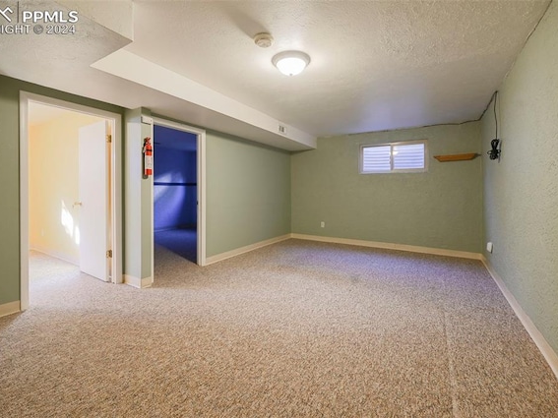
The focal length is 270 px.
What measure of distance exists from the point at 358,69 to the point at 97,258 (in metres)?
3.85

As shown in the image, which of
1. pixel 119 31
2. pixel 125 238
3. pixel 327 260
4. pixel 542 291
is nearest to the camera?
pixel 119 31

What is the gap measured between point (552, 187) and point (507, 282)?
5.13 feet

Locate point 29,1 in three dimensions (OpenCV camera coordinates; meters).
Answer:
(-1.37, -1.13, 1.41)

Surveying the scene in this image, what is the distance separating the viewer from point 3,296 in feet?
7.69

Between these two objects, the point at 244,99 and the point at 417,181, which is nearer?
the point at 244,99

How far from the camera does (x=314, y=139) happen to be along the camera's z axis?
6.04m

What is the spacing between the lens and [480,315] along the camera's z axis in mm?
2534

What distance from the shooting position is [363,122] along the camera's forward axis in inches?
188

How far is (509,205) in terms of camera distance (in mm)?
2842

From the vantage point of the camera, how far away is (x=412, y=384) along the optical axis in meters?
1.62

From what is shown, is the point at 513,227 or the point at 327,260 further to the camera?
the point at 327,260

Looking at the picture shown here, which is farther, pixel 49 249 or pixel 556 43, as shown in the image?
pixel 49 249

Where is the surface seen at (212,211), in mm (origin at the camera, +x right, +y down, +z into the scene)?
(-1100, 48, 4350)

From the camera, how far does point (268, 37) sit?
6.95 ft

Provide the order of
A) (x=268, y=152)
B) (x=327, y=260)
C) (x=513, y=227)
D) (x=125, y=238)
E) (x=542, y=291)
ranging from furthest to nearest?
(x=268, y=152), (x=327, y=260), (x=125, y=238), (x=513, y=227), (x=542, y=291)

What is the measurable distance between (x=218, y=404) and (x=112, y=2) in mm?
2449

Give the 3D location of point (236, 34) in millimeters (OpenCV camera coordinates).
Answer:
(-339, -1382, 2118)

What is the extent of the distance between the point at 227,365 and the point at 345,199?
185 inches

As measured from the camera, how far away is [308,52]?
240cm

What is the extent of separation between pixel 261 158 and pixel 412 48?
352 cm

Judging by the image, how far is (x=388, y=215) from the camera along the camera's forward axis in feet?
18.0

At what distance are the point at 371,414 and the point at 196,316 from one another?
1.62 m
